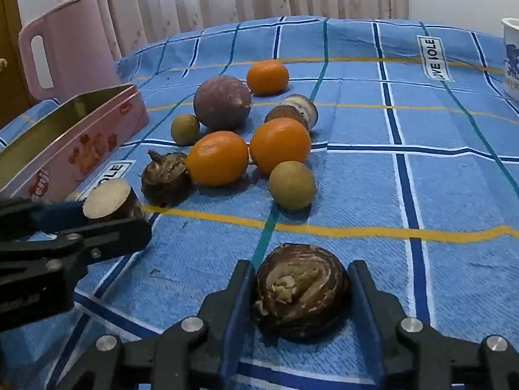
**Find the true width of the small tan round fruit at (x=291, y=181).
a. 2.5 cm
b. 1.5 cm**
a

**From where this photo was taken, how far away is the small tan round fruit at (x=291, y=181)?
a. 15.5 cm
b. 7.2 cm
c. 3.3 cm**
a

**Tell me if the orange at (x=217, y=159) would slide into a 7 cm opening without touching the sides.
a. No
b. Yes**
b

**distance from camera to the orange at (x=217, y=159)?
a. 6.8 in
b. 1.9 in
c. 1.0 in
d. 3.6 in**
a

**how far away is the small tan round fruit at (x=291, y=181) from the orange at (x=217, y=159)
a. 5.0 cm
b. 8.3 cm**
a

